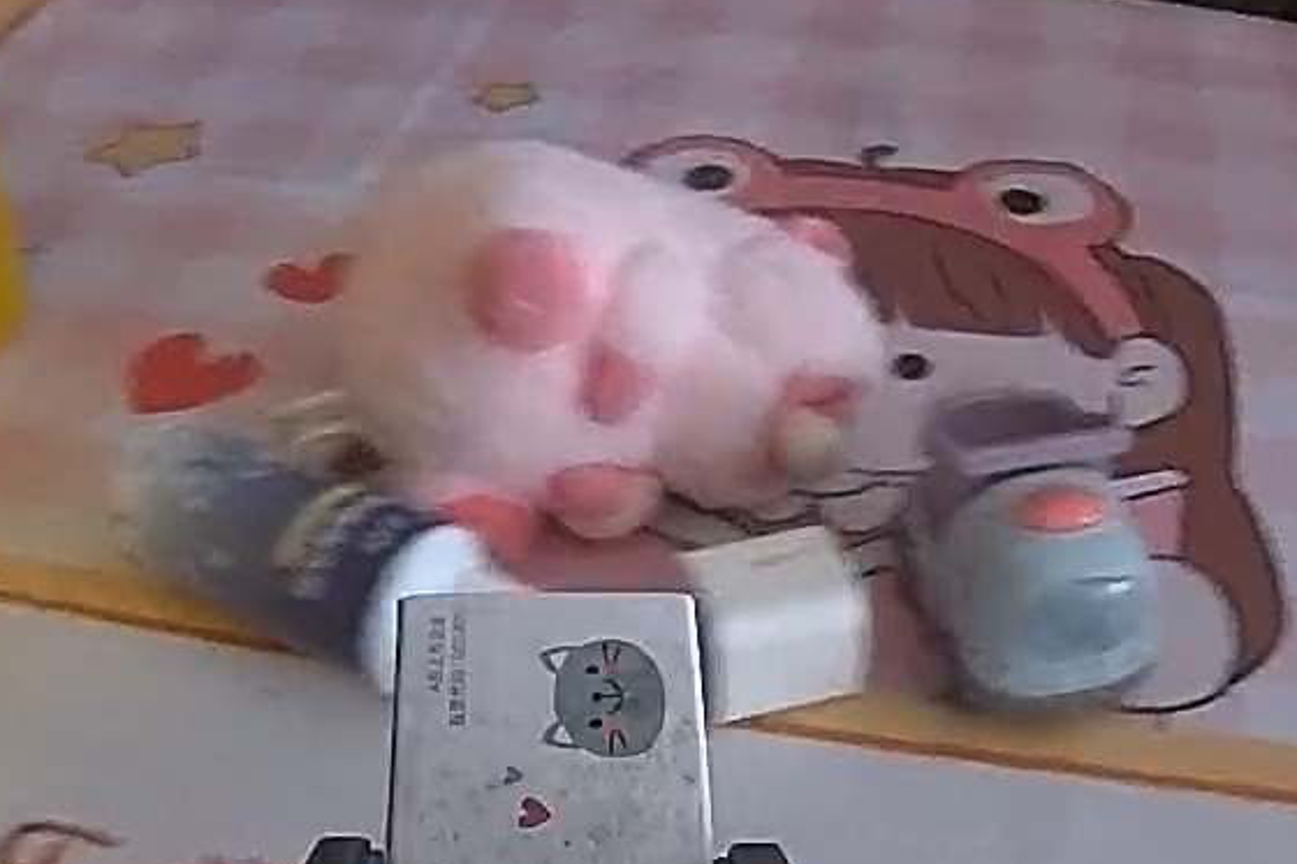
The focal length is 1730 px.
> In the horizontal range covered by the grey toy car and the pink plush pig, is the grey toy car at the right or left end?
right
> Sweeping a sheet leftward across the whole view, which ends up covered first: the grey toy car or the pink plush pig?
the grey toy car
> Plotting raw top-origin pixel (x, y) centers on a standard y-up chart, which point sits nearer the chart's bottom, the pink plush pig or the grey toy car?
the pink plush pig
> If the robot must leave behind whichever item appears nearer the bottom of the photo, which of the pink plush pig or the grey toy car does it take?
the pink plush pig
